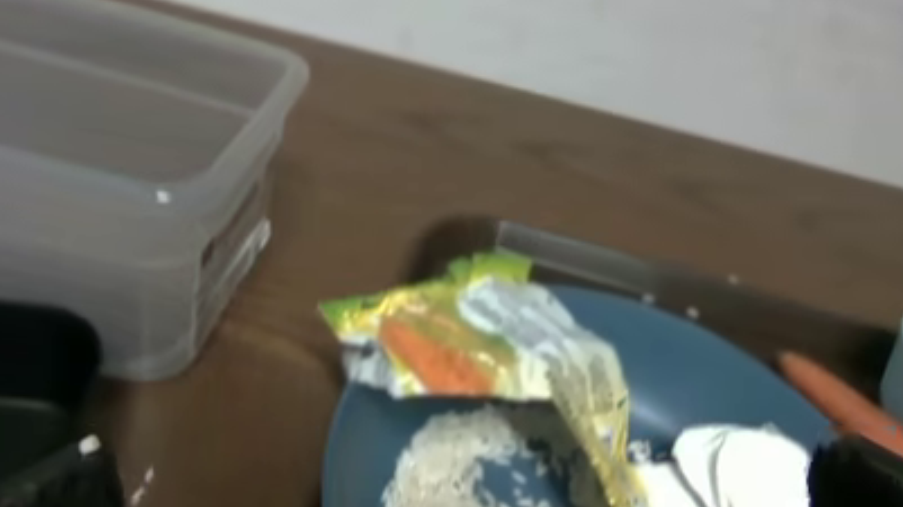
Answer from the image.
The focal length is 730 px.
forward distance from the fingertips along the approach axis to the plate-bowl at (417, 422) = 14.8 centimetres.
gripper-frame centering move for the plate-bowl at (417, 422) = 2.0 centimetres to the left and 12.2 centimetres down.
